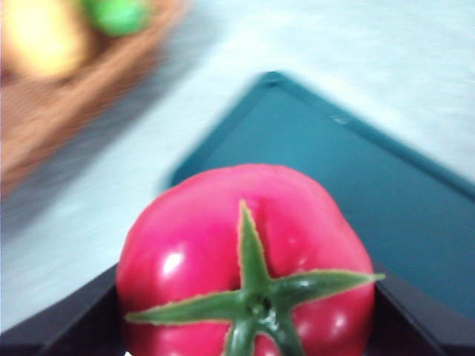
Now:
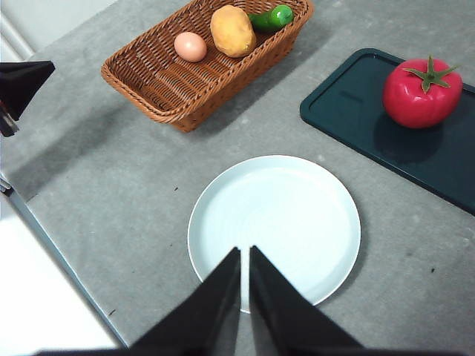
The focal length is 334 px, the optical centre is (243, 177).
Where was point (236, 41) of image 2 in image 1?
[39, 61]
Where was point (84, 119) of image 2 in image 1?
out of view
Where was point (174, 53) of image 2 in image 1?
out of view
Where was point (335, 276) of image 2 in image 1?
out of view
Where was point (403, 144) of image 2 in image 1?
hidden
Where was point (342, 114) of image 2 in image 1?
hidden
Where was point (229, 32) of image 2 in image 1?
[22, 43]
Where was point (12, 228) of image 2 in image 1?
out of view
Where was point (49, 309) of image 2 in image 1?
out of view
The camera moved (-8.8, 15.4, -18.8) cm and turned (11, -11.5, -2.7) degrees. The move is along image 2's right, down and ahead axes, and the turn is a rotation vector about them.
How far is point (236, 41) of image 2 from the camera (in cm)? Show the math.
Same point in image 1: (39, 61)
Lens distortion: small
Corrected for the turn = (39, 61) rotated by (-11, 11.5, 2.7) degrees = (132, 130)
Parallax in x = 132 - 236 = -104 px
Pixels from centre = 132 - 243 = -111 px
Depth = (focal length * move right - pixels from centre * move ahead) / parallax = (334 * (-8.8) - (-111) * (-18.8)) / (-104) = (-2939.2 - 2086.8) / (-104) = -5026 / (-104) = 48.3 cm
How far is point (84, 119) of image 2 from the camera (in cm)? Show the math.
Same point in image 1: out of view, so can't triangulate
Depth: about 54.0 cm
